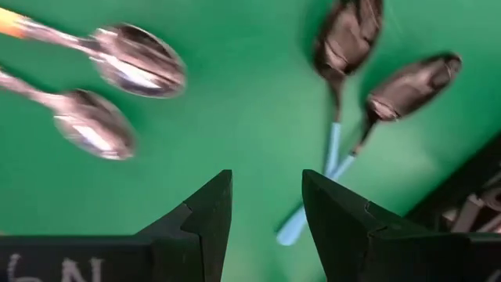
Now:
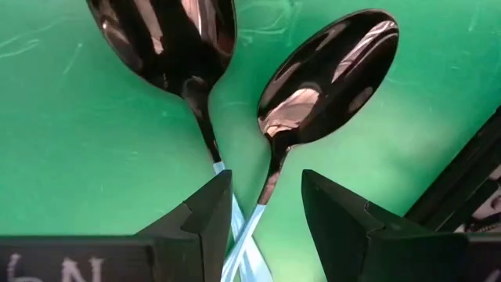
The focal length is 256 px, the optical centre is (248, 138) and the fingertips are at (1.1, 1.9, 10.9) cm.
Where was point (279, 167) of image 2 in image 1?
[368, 133]
